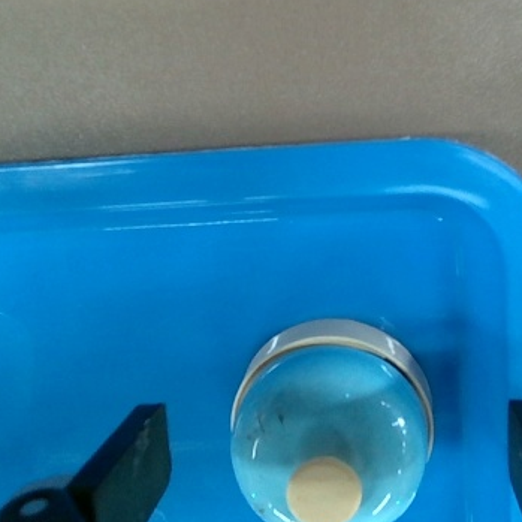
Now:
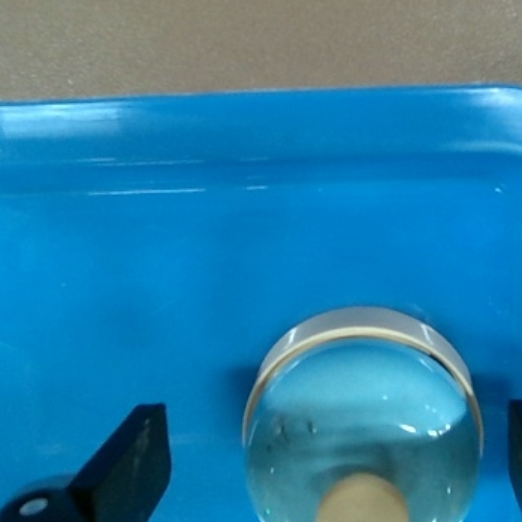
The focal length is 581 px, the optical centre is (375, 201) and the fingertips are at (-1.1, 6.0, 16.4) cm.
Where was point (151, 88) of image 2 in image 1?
[148, 142]
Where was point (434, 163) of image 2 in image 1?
[386, 199]
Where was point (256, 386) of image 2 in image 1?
[242, 387]
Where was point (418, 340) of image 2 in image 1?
[373, 345]
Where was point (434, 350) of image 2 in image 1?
[387, 354]
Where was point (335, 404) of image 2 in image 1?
[304, 401]
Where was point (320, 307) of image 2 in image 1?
[296, 319]
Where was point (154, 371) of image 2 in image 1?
[151, 375]
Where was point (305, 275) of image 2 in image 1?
[282, 293]
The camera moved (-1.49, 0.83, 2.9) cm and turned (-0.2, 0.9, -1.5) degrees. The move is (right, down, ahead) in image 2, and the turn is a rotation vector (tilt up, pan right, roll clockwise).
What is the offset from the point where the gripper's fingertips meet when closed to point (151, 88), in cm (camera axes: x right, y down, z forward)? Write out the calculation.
Match in image 1: (148, 142)
Lens distortion: small
Corrected for the turn = (148, 142) rotated by (0.2, -0.9, 1.5) degrees = (139, 133)
Shift in y = 133 - 88 = 45 px
Pixels from centre = 133 - 201 = -68 px
Depth = (focal length × move down - pixels from centre × move ahead) / shift = (581 × 0.83 - (-68) × 2.9) / 45 = (482.23 - (-197.2)) / 45 = 679.43 / 45 = 15.1 cm
Right of the camera = (x - centre x) × depth / focal length = (151 - 375) × 15.1 / 581 = -5.8 cm
Down from the camera = (y - centre y) × depth / focal length = (88 - 201) × 15.1 / 581 = -2.9 cm
Offset = (right, down, depth) - fingertips = (-5.8, -2.9, 15.1) - (-1.1, 6.0, 16.4) = (-4.7, -8.9, -1.3) cm
Between the fingers? no
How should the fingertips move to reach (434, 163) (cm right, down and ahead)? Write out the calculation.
Match in image 1: (386, 199)
Lens distortion: small
Corrected for the turn = (386, 199) rotated by (0.2, -0.9, 1.5) degrees = (377, 197)
Shift in x = 377 - 434 = -57 px
Pixels from centre = 377 - 375 = 2 px
Depth = (focal length × move right - pixels from centre × move ahead) / shift = (581 × (-1.49) - 2 × 2.9) / (-57) = (-865.69 - 5.8) / (-57) = -871.49 / (-57) = 15.3 cm
Right of the camera = (x - centre x) × depth / focal length = (434 - 375) × 15.3 / 581 = 1.6 cm
Down from the camera = (y - centre y) × depth / focal length = (163 - 201) × 15.3 / 581 = -1.0 cm
Offset = (right, down, depth) - fingertips = (1.6, -1.0, 15.3) - (-1.1, 6.0, 16.4) = (2.7, -7.0, -1.1) cm
Between the fingers? no
